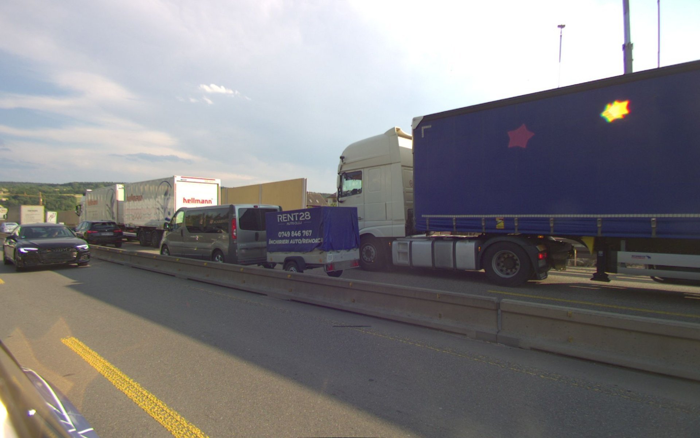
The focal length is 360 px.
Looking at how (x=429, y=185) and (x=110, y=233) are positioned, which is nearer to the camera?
(x=429, y=185)

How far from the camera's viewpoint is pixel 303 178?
24754 millimetres

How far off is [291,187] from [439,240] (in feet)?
58.5

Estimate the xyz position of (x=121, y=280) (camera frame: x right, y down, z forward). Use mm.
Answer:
(-5707, 1561, 9325)

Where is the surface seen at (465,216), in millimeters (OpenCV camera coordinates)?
(2814, -33, 8486)

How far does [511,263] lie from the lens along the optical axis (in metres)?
7.99

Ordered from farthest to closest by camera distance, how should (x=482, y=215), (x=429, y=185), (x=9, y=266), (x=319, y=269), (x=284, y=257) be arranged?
1. (x=9, y=266)
2. (x=284, y=257)
3. (x=429, y=185)
4. (x=482, y=215)
5. (x=319, y=269)

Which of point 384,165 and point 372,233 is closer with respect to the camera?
point 372,233

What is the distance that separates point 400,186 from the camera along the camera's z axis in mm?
9676

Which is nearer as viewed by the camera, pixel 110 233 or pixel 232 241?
pixel 232 241

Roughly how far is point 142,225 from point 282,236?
53.0 feet

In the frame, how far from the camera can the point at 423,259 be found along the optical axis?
30.2 feet

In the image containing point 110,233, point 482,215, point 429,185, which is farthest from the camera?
point 110,233

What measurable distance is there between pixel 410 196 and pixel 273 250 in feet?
12.7

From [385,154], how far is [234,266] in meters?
4.89

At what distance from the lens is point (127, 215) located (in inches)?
901

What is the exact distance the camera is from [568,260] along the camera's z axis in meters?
7.61

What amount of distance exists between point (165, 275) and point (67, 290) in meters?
2.40

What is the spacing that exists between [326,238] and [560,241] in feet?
16.5

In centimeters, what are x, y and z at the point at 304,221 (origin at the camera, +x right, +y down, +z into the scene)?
(-90, 8, 821)

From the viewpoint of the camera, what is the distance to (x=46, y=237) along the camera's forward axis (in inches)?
503

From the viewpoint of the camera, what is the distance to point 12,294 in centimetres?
765

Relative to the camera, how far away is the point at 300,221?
8.29 m
